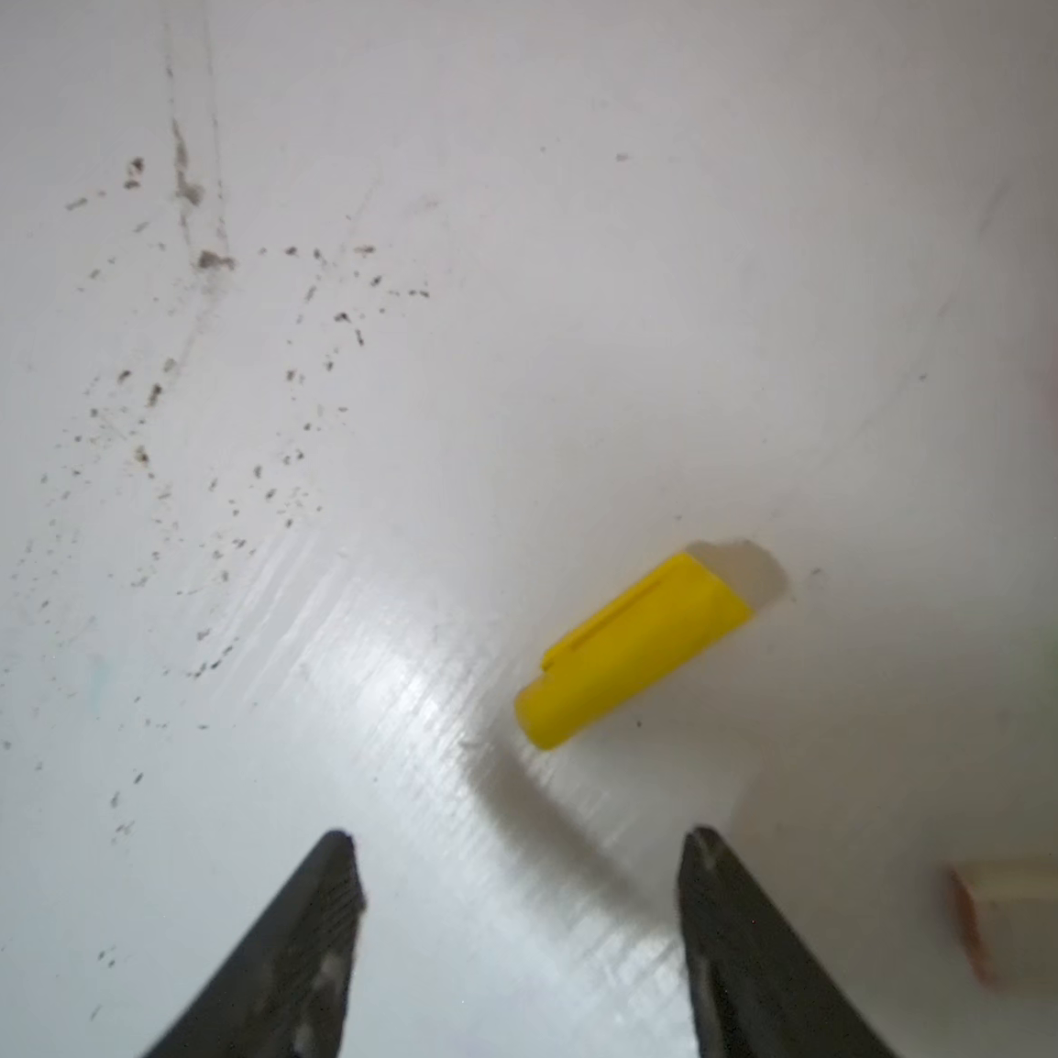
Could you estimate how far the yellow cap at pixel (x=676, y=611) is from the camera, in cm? 9.8 centimetres
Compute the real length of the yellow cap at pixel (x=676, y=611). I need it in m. 0.041 metres
